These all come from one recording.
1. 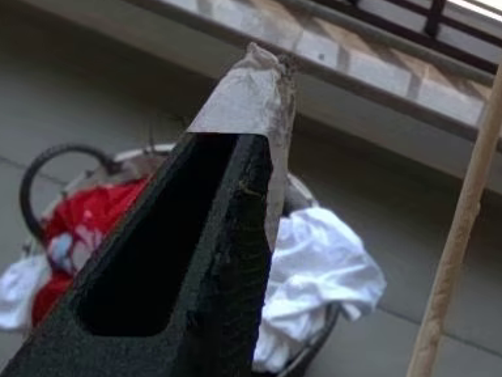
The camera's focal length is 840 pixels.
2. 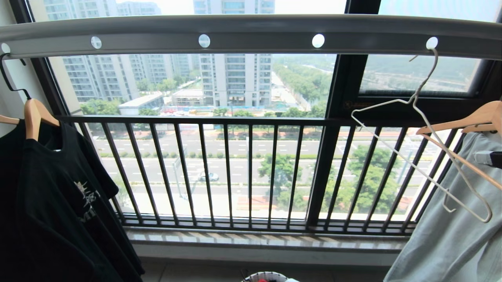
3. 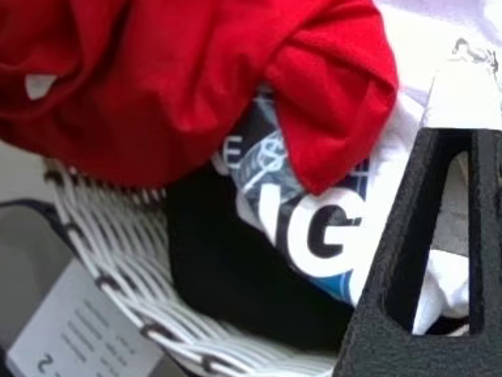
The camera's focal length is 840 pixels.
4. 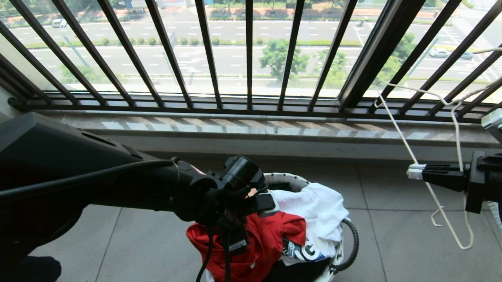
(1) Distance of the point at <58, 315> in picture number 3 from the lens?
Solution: 2.1 feet
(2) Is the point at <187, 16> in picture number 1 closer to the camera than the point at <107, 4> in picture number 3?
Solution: no
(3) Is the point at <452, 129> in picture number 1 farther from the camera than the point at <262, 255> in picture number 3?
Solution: yes
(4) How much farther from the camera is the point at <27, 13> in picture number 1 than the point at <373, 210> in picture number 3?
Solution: 3.9 feet
